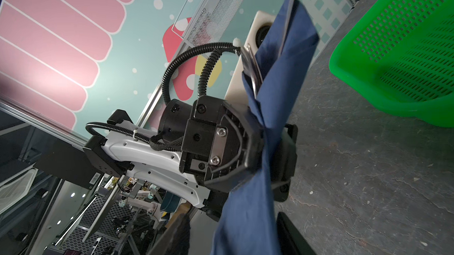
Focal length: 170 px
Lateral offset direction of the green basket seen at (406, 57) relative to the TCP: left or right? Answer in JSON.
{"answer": "right"}

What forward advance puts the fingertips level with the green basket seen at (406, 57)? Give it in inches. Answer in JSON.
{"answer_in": 11.2}

